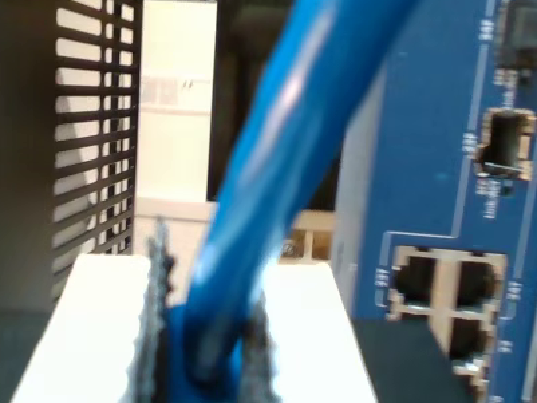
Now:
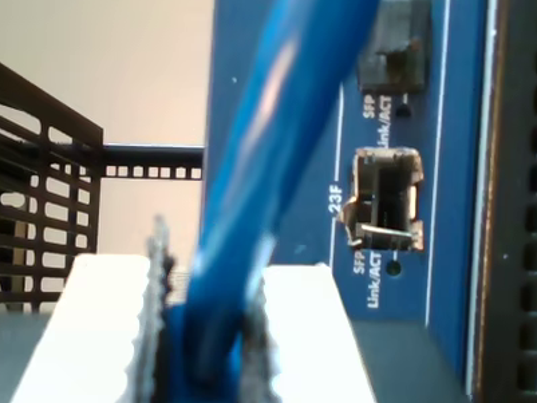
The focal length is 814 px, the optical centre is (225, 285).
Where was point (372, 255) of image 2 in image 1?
[493, 182]
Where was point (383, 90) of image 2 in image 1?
[512, 66]
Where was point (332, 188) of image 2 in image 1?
[466, 134]
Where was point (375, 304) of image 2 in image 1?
[491, 216]
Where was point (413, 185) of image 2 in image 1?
[524, 134]
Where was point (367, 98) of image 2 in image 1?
[499, 71]
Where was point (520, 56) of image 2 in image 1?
out of view
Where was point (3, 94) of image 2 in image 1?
out of view
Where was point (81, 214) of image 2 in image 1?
[124, 54]
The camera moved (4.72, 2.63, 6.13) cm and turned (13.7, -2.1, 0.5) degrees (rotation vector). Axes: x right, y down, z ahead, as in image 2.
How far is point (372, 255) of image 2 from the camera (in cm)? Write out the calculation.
In image 1: (493, 182)
Lens distortion: small
With the camera's turn undone = (493, 182) rotated by (-13.7, 2.1, -0.5) degrees = (526, 375)
Disparity in x = 526 − 372 = 154 px
Pixels from centre = 526 − 225 = 301 px
Depth = (focal length × move right − pixels from centre × move ahead) / disparity = (814 × 4.72 − 301 × 6.13) / 154 = (3842.08 − 1845.13) / 154 = 1996.95 / 154 = 13.0 cm
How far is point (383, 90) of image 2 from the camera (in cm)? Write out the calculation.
In image 1: (512, 66)
Lens distortion: small
With the camera's turn undone = (512, 66) rotated by (-13.7, 2.1, -0.5) degrees = (534, 262)
Disparity in y = 262 − 90 = 172 px
Pixels from centre = 262 − 285 = -23 px
Depth = (focal length × move down − pixels from centre × move ahead) / disparity = (814 × 2.63 − (-23) × 6.13) / 172 = (2140.82 − (-140.99)) / 172 = 2281.81 / 172 = 13.3 cm
